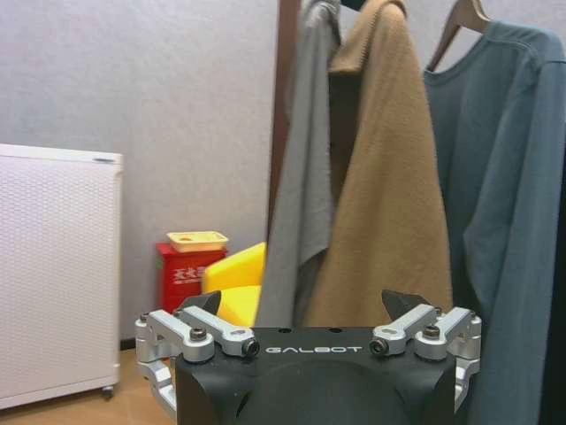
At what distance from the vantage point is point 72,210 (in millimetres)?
1393

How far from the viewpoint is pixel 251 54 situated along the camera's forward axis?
2.07 meters

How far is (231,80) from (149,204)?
854 mm

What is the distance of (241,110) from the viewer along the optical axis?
82.19 inches

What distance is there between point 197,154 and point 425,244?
180.5 cm

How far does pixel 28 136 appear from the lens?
1.58m

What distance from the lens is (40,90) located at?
157.7cm

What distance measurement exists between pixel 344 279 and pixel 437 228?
4.23 inches

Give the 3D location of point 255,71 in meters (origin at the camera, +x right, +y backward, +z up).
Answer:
(-0.180, -2.092, 0.880)

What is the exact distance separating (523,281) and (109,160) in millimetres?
1470

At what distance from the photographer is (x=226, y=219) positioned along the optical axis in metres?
2.15

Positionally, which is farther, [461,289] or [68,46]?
[68,46]

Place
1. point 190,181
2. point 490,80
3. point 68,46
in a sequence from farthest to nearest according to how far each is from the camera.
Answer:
point 190,181 > point 68,46 > point 490,80

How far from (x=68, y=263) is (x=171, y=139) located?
2.720 feet

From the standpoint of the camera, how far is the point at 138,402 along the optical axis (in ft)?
5.14

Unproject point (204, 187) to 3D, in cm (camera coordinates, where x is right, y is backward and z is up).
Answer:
(-47.0, -204.3, 17.7)

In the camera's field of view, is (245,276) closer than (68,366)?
No

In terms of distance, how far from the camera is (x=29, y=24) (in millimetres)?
1524

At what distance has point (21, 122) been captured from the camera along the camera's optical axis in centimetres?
155.9

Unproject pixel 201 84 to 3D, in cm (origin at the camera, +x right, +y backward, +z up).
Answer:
(-46.9, -194.1, 74.3)

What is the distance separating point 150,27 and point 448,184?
178.7 cm

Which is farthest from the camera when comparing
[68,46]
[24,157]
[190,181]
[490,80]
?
[190,181]

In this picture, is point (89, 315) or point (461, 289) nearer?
point (461, 289)
